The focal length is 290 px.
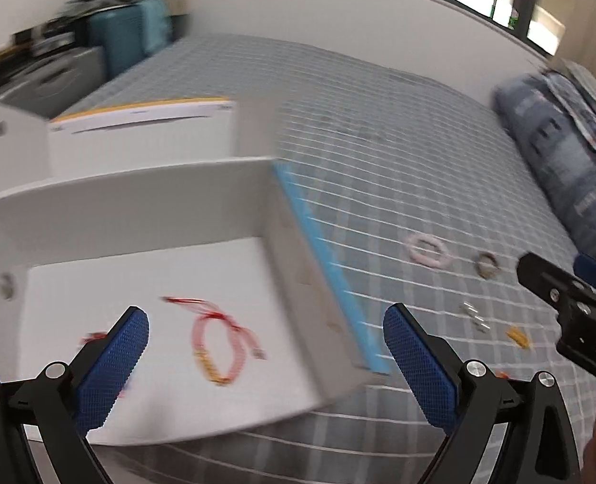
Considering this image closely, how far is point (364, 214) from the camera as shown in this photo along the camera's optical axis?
1.490 feet

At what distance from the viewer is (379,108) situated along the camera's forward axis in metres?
0.82

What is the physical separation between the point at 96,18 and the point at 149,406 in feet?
3.61

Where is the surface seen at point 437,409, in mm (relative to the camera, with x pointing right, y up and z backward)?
(42, -49, -69)

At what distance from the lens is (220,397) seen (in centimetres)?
24.0

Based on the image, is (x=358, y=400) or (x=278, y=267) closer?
(x=358, y=400)

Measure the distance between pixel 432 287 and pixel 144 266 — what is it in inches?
14.82

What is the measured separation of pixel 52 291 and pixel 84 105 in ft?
1.99

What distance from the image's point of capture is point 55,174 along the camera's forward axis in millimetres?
365

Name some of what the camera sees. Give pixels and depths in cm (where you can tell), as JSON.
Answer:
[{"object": "red cord bracelet", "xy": [219, 346]}, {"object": "white box", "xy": [134, 213], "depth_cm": 27.5}]

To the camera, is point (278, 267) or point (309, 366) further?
point (278, 267)

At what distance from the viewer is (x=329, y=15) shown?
922mm

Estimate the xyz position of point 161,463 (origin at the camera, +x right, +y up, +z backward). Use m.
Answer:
(-0.115, -0.204, -0.187)

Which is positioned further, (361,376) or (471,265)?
(471,265)

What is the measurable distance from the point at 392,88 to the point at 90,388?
1.14 m

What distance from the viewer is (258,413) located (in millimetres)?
237

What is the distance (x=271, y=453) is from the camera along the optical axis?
214 mm

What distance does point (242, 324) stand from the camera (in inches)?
11.59
